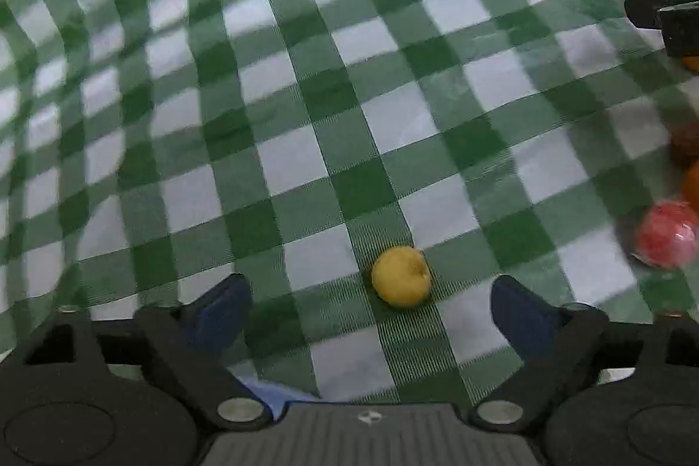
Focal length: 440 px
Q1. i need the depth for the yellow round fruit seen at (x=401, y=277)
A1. Its depth is about 18.1 cm.

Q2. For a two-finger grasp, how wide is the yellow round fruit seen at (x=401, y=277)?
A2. Approximately 2.5 cm.

